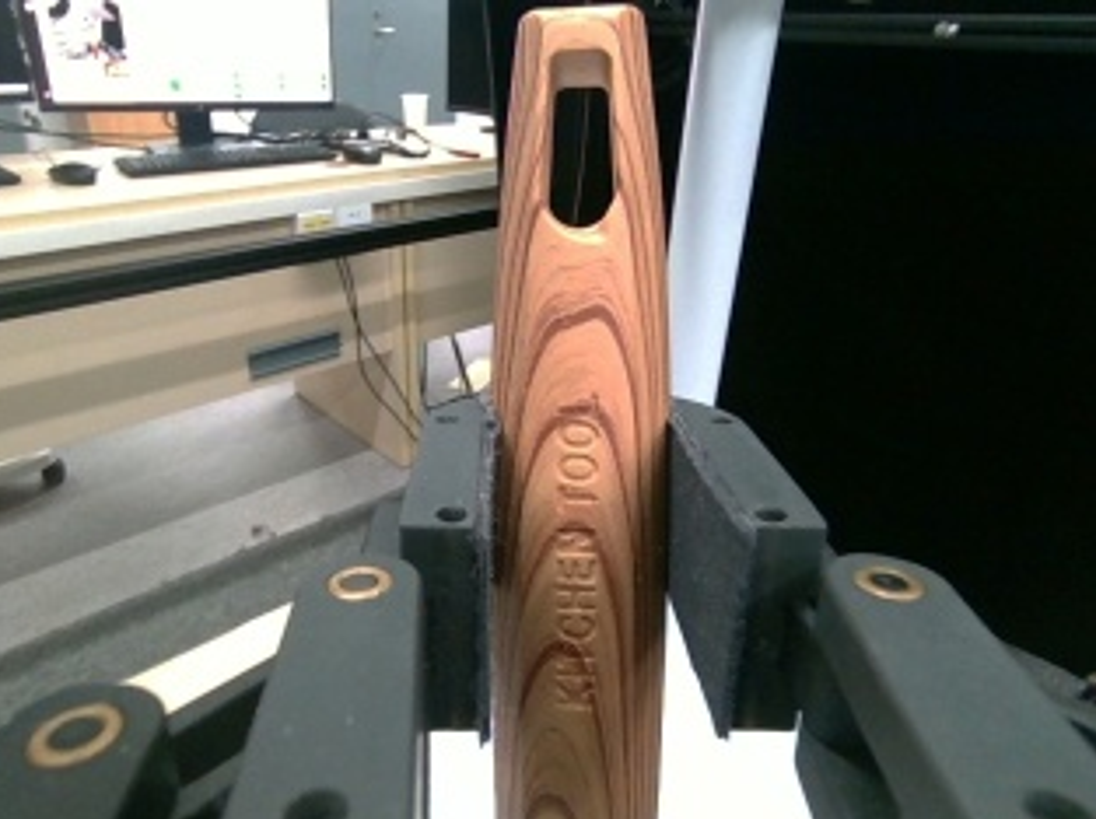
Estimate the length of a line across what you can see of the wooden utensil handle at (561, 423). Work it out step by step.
True size ≈ 2.0 cm
Edges: (502, 423), (663, 423)
Apparent size = 663 - 502 = 161 px
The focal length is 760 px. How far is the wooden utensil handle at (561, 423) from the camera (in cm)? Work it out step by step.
Depth = focal length * true size / apparent size = 760 * 2.0 / 161 = 9.4 cm
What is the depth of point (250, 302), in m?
1.528
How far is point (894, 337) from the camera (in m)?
1.065
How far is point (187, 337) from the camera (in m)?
1.470
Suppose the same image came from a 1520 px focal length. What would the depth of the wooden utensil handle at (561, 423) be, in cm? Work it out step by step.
Depth = focal length * true size / apparent size = 1520 * 2.0 / 161 = 18.9 cm
